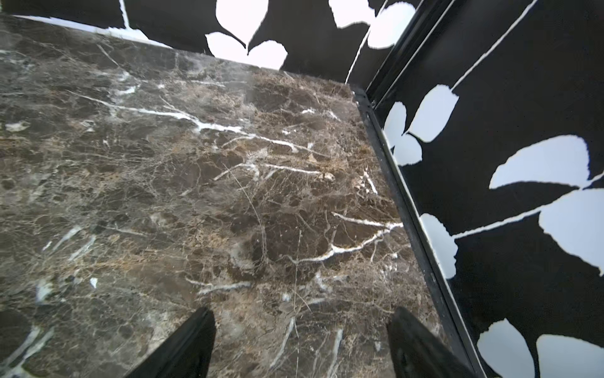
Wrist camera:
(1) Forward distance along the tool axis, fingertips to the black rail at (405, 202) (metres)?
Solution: Moving straight along its axis, the tool tip reaches the level of the black rail at (405, 202) after 0.244 meters.
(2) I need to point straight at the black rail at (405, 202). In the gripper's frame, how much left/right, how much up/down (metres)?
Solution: The in-plane displacement from the gripper axis to the black rail at (405, 202) amounts to 0.173 meters to the right and 0.081 meters down.
